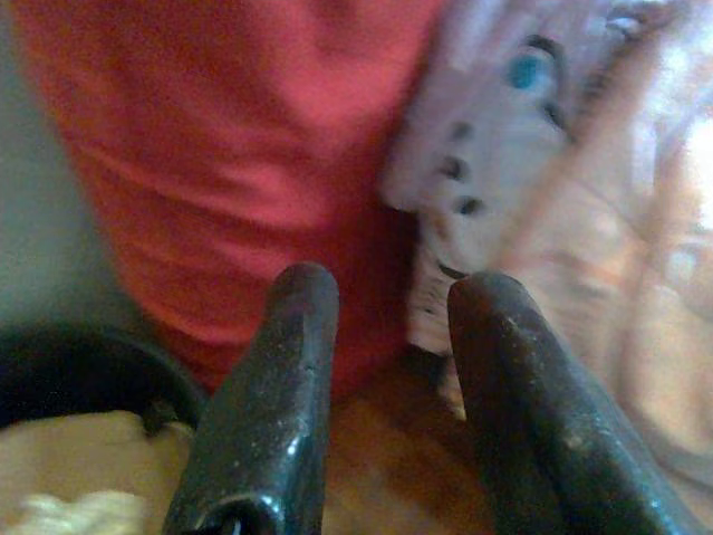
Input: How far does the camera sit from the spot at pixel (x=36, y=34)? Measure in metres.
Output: 0.204 m.
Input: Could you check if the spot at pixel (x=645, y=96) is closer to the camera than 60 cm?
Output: Yes.
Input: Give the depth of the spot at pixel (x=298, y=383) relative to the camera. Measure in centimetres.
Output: 6.2 cm.
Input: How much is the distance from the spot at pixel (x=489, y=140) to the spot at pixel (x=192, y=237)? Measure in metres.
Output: 0.249 m.
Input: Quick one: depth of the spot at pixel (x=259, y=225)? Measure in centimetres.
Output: 33.8 cm.
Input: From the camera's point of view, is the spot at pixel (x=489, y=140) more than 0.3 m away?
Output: Yes.
